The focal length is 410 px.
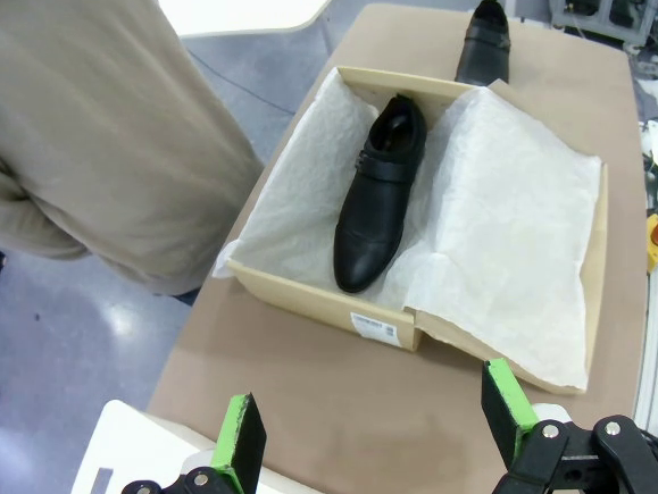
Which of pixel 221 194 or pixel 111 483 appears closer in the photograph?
pixel 111 483

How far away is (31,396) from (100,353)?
48.5cm

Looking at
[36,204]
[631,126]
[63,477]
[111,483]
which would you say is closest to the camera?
[111,483]

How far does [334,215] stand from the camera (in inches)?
21.57

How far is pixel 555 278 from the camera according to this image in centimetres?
40.2

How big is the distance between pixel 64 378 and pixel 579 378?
1.857 m

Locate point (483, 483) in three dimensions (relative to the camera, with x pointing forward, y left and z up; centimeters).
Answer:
(38.3, -17.1, -26.2)

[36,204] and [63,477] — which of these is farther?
[63,477]

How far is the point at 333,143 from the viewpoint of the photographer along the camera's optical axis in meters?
0.519

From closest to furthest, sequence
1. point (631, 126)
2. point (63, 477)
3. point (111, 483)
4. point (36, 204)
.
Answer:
point (111, 483) → point (36, 204) → point (631, 126) → point (63, 477)

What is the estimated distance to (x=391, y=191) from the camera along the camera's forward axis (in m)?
0.473

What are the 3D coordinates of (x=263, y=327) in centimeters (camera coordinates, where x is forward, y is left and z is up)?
(51.6, 8.5, -10.3)

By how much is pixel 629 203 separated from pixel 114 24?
2.441ft

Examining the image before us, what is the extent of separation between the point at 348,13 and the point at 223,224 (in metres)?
2.129

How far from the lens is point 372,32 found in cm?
77.0

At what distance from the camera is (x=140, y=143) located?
0.497m

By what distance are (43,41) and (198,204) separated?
34.5cm

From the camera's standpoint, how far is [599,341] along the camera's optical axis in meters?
0.428

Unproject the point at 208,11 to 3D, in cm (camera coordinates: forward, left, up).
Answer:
(92.0, 31.5, 61.2)

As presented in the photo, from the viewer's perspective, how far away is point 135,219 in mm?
542

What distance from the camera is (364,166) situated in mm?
478

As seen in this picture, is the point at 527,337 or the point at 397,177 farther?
the point at 397,177

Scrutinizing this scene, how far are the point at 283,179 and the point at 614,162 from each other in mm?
517
